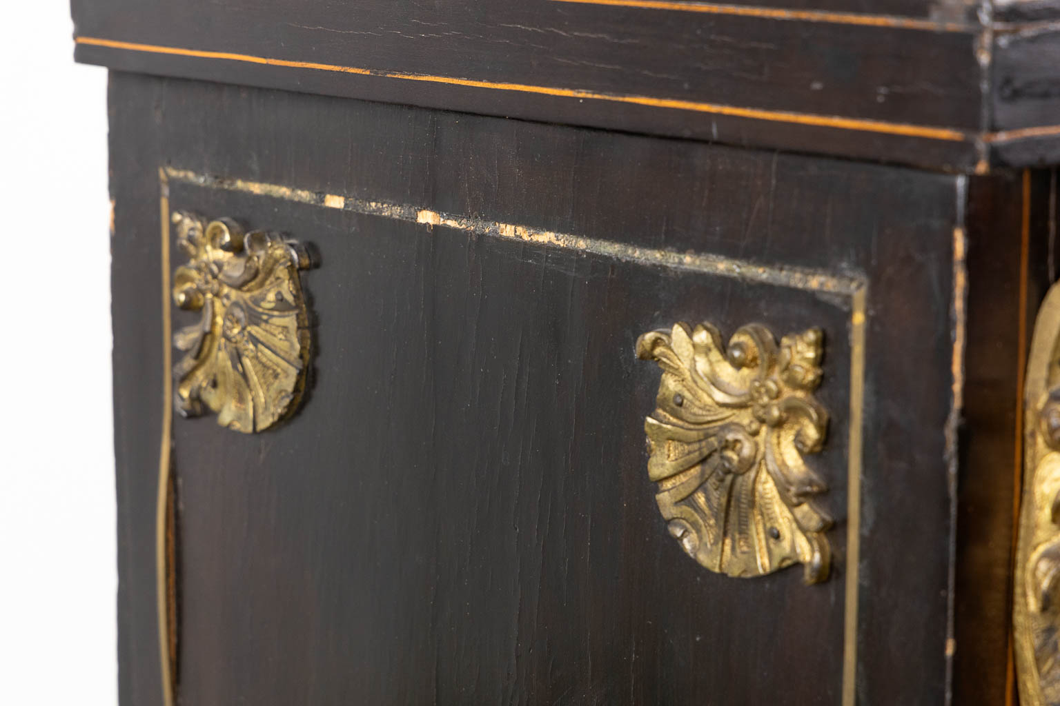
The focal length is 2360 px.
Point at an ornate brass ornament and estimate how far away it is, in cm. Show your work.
Location: (739, 448)
Edges: (713, 327), (764, 573)
Apparent size = sqrt((764 - 713)^2 + (573 - 327)^2) = 251 px
True size ≈ 5.2 cm
Depth = focal length * true size / apparent size = 2360 * 5.2 / 251 = 48.9 cm
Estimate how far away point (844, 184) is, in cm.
46.3
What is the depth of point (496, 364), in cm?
55.0
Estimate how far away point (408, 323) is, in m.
0.576
